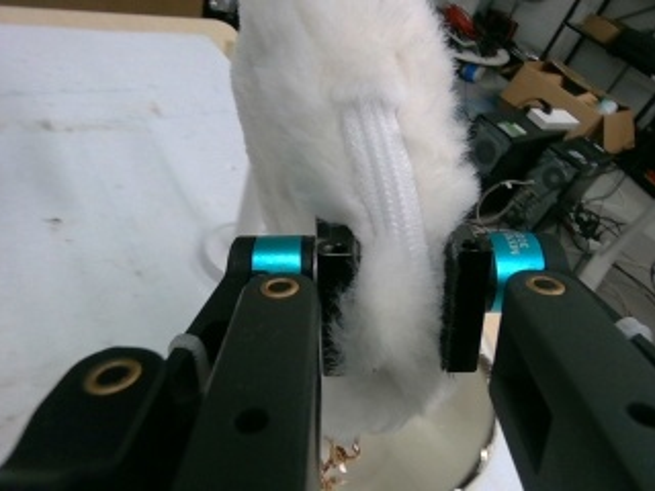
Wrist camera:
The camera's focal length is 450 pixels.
Point to the fluffy pouch, then give the depth in centimetres.
<348, 101>, 9.8 cm
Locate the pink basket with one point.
This image doesn't seem to have a pink basket in it.
Range to the spot at pixel <27, 369>? In centimetres, please. Answer in a sentence.
The picture puts the spot at pixel <27, 369> at a depth of 25.8 cm.
